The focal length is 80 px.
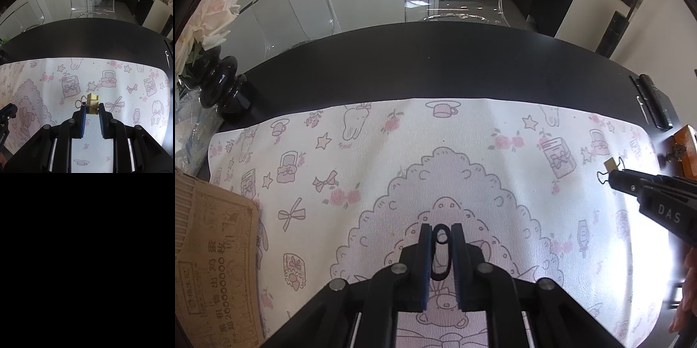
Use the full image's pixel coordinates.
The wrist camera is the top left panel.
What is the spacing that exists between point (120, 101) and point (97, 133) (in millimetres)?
84

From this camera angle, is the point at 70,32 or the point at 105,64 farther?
the point at 70,32

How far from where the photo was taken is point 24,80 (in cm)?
18.9

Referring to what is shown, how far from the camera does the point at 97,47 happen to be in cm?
18.4

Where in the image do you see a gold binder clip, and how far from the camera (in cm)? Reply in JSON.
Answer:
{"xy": [92, 102], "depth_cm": 12.4}

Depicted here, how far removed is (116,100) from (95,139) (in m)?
0.094

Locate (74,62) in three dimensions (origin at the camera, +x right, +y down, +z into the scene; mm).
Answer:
(-28, -54, 182)

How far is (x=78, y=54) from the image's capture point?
18.5cm

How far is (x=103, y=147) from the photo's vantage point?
0.140 meters

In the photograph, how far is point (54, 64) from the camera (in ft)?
0.612

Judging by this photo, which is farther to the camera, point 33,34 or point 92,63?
point 33,34

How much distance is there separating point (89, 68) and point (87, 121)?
113 mm

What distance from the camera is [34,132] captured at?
0.159m

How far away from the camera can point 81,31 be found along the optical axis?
200 mm

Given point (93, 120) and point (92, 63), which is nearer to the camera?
point (93, 120)

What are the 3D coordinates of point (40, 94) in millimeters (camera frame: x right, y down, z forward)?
(-112, 20, 176)

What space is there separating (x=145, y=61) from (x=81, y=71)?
17.0 cm

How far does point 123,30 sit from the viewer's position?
0.635ft
